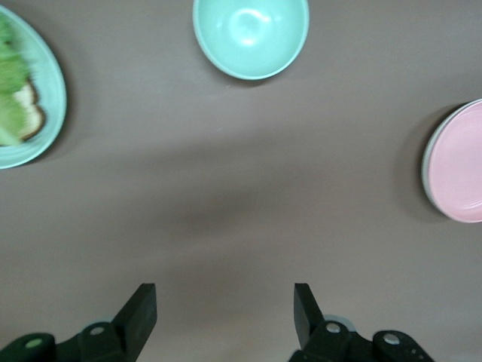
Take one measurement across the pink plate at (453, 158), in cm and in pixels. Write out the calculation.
Real size ≈ 17.0 cm
Edge pixels: (452, 115), (452, 218)
Size in the image = 218 - 115 = 103 px
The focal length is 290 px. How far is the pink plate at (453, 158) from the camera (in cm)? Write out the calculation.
Depth = focal length · real size / size in the image = 290 · 17.0 / 103 = 47.9 cm
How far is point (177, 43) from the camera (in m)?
0.385
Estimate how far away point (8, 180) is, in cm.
40.1
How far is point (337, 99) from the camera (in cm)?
43.0
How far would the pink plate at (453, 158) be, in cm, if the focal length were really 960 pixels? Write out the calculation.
Depth = focal length · real size / size in the image = 960 · 17.0 / 103 = 158.4 cm
